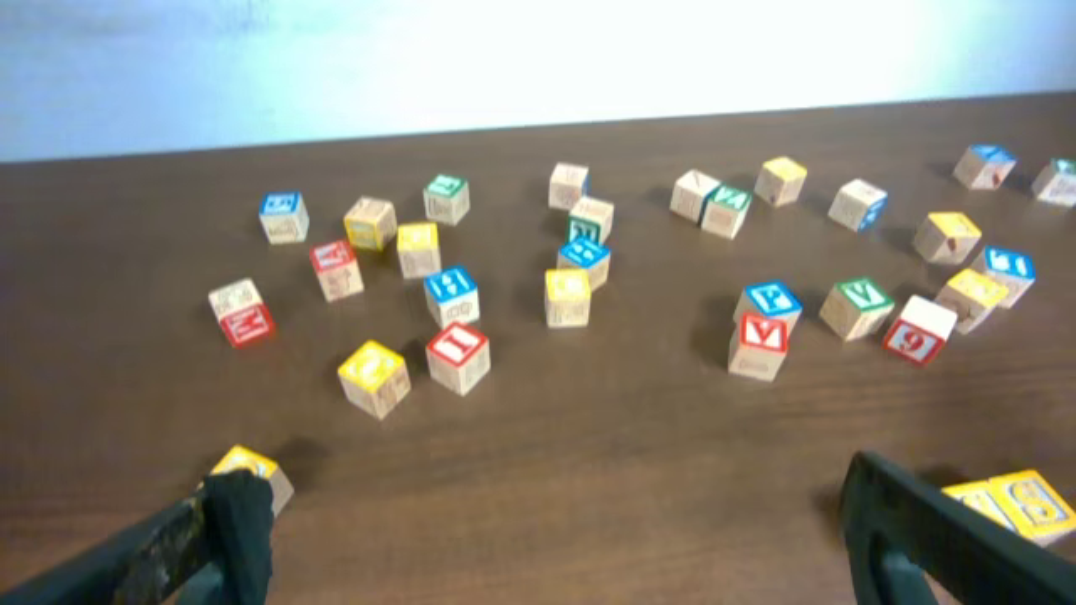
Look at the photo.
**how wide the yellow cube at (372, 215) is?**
41 mm

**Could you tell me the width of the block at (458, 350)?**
43 mm

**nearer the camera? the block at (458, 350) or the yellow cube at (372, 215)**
the block

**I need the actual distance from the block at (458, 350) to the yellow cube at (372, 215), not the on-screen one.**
162 mm

